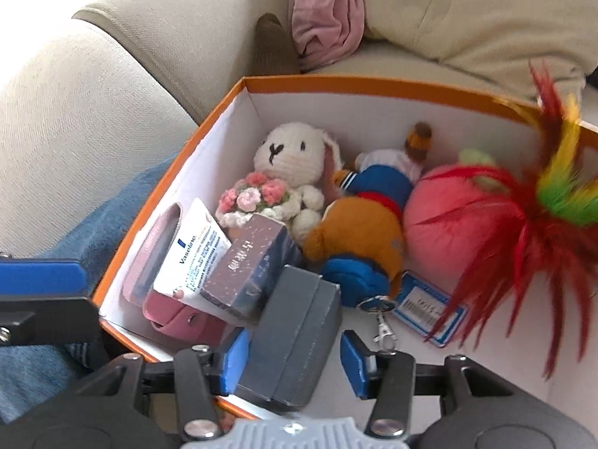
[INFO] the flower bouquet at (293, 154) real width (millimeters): 53
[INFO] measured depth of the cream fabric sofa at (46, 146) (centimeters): 27
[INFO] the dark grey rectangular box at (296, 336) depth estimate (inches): 7
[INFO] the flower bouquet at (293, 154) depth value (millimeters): 230
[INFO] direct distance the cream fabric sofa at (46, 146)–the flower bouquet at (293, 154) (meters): 0.29
